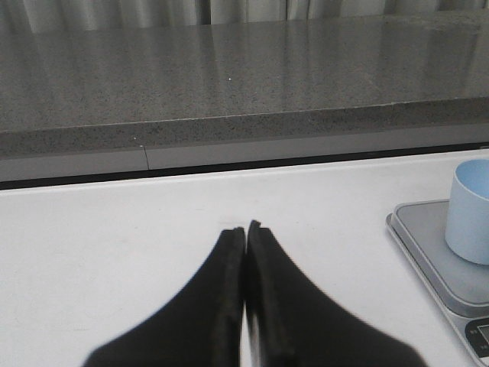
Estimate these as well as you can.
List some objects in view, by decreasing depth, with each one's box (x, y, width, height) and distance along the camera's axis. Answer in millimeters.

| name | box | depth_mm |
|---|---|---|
| light blue cup | [445, 160, 44, 105] | 350 |
| gray digital scale | [387, 200, 102, 167] | 344 |

